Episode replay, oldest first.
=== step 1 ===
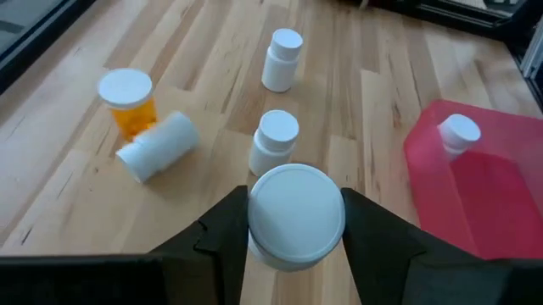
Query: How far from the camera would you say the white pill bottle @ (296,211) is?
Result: ~0.096 m.
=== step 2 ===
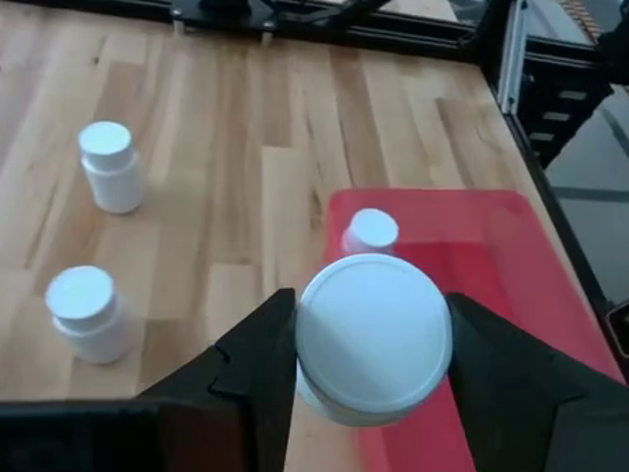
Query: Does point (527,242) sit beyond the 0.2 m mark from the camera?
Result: Yes.
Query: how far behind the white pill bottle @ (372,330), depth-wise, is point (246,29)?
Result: ~0.462 m.
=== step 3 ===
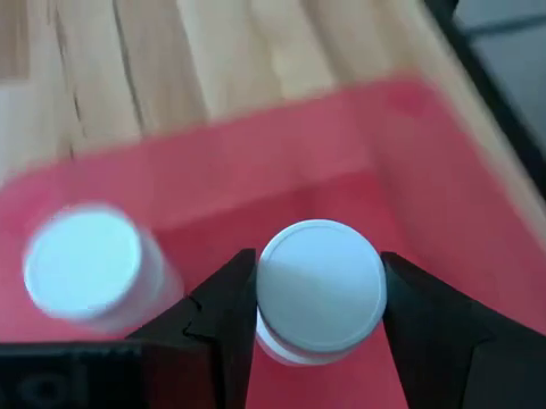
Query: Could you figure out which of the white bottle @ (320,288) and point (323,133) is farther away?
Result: Point (323,133).
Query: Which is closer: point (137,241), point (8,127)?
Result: Point (137,241).
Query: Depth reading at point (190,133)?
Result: ~0.147 m.
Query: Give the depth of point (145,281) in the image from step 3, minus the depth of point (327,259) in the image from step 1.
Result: -0.133 m.
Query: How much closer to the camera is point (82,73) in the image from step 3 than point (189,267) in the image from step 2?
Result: 0.129 m.
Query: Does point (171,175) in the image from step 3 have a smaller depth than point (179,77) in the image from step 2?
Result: Yes.
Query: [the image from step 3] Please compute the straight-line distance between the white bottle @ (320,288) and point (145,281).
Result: ~0.064 m.
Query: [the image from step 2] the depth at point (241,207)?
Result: ~0.414 m.
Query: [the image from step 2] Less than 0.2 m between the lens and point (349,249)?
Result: No.
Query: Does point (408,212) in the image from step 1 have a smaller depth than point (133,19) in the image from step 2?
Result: Yes.
